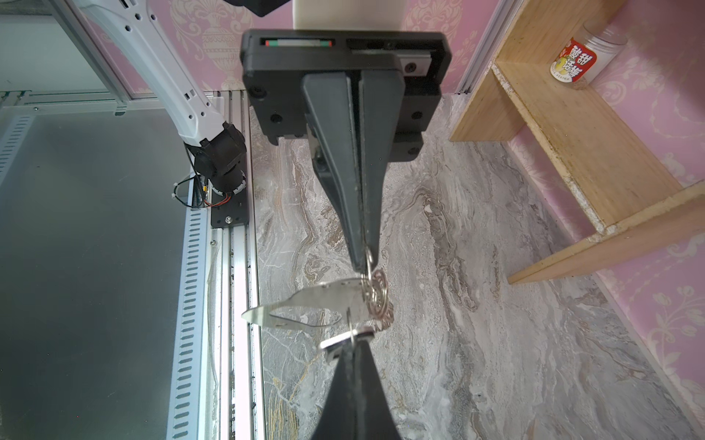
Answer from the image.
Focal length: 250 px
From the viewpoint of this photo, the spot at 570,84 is 50.5 centimeters away.
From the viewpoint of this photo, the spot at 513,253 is 55.6 centimeters away.
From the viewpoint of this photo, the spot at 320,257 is 49.7 centimeters away.
